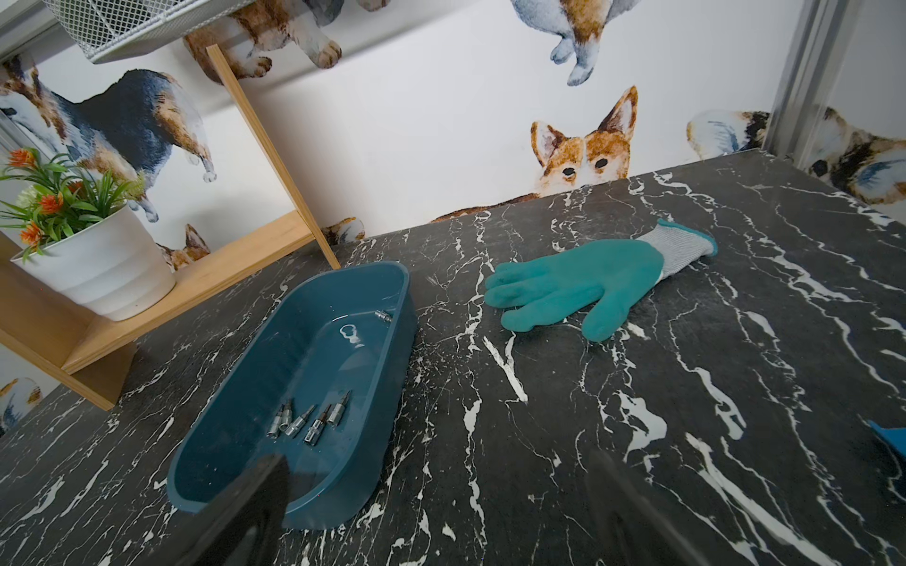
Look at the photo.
<question>Would moving the gripper 10 centimeters in its pointing direction leave it still before the box at x=342, y=490? Return a boolean.</question>
<answer>False</answer>
<question>Which way is the box at x=342, y=490 from the fingertips, left or right, and how far?</question>
<answer>6.6 centimeters to the left.</answer>
<question>vertical gripper-frame offset to the box at x=342, y=490?</question>
<answer>12.0 centimeters down.</answer>
